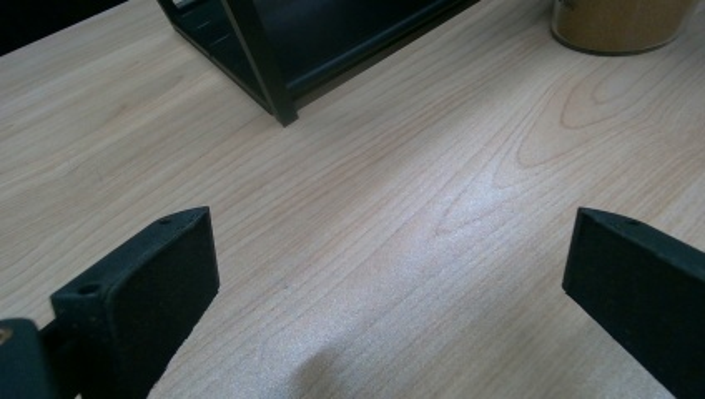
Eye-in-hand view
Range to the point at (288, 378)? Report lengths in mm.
129 millimetres.
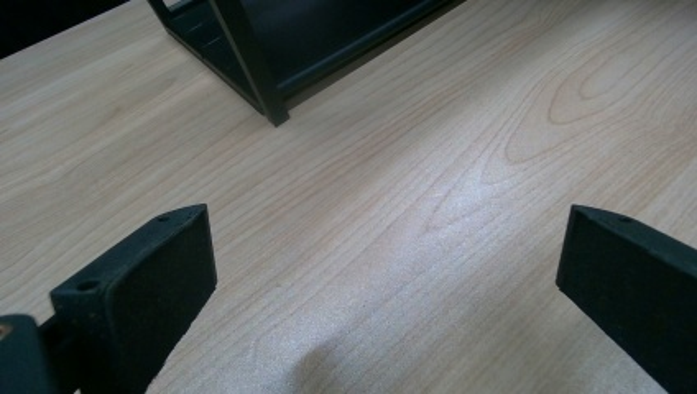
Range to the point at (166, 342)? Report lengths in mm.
77 millimetres.
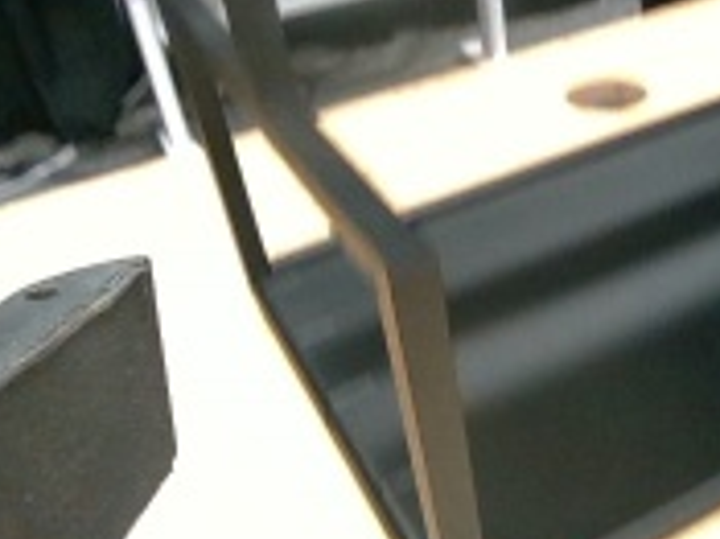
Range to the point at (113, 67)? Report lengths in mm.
2047 millimetres.
